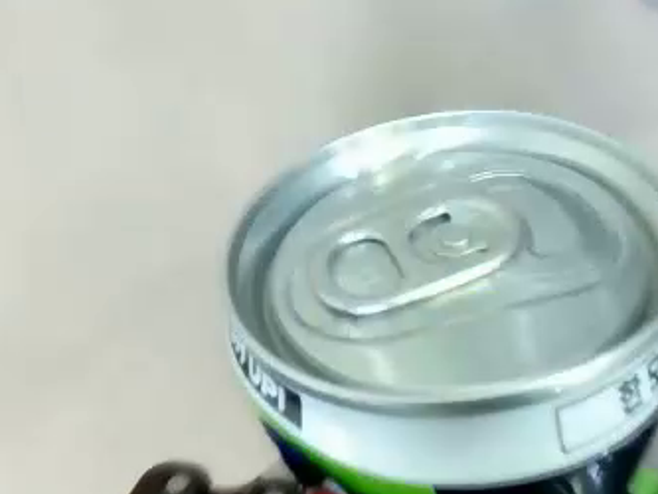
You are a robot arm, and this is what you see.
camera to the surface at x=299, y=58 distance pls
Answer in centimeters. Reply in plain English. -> The z-distance from the camera to the surface at x=299, y=58 is 21.1 cm.
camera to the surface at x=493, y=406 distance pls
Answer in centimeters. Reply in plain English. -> The z-distance from the camera to the surface at x=493, y=406 is 9.3 cm.
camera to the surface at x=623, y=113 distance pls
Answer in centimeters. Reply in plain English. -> The z-distance from the camera to the surface at x=623, y=113 is 19.7 cm.
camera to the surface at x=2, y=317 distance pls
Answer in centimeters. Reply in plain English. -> The z-distance from the camera to the surface at x=2, y=317 is 26.5 cm.
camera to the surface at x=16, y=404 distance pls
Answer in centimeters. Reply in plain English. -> The z-distance from the camera to the surface at x=16, y=404 is 27.7 cm.
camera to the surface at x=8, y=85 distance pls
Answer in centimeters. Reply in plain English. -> The z-distance from the camera to the surface at x=8, y=85 is 23.3 cm.
